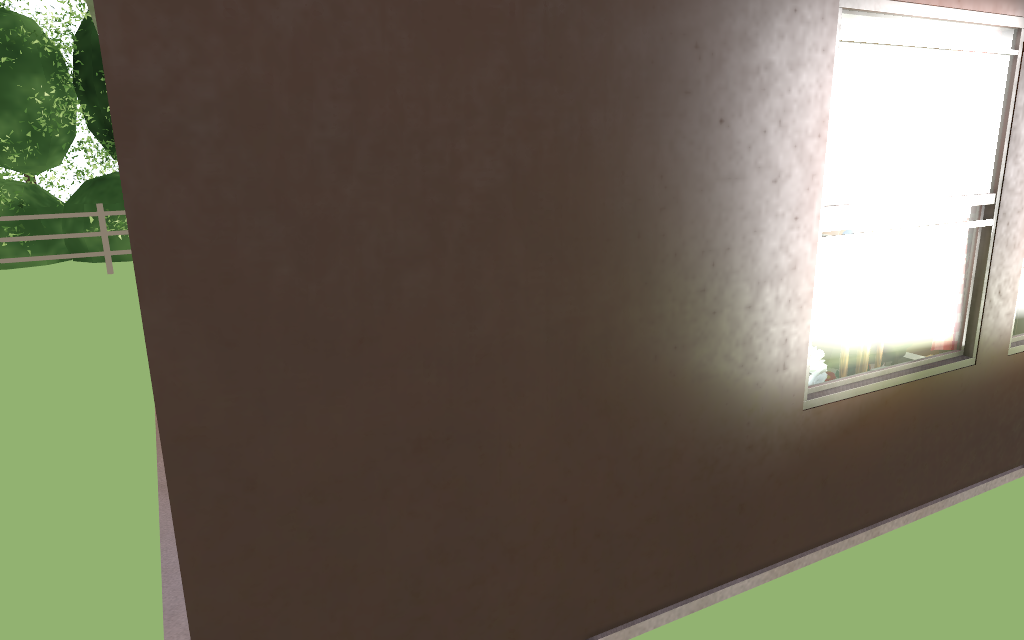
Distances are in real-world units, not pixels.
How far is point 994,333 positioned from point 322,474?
9.793 ft

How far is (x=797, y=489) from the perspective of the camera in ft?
8.658

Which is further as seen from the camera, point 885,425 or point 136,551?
point 136,551

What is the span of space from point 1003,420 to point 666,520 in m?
2.055

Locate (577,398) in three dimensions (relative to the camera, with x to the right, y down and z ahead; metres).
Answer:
(0.197, 0.236, 2.053)

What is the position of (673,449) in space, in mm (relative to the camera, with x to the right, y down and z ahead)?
(540, 433, 2284)

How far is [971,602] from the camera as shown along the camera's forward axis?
334.2 cm

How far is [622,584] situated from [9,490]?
4.474 m

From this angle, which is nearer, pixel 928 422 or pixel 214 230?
pixel 214 230

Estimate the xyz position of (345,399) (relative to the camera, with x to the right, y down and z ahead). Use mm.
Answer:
(-418, 199, 1715)

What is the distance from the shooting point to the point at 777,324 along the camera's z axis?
7.857 feet

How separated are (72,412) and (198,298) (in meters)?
5.642

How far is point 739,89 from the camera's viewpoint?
6.884ft

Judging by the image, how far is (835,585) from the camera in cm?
349.0

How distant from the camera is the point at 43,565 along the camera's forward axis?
12.431ft

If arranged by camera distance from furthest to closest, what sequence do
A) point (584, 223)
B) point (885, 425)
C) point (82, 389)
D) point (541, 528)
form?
point (82, 389) > point (885, 425) > point (541, 528) > point (584, 223)

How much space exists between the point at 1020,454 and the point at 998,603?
735mm

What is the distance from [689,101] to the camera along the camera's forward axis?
6.626 ft

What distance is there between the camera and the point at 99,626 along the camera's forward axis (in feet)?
10.783

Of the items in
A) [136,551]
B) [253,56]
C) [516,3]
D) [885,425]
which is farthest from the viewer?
[136,551]

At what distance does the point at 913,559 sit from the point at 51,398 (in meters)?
7.078

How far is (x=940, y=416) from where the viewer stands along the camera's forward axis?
9.854 feet

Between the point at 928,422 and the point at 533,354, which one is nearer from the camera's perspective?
the point at 533,354
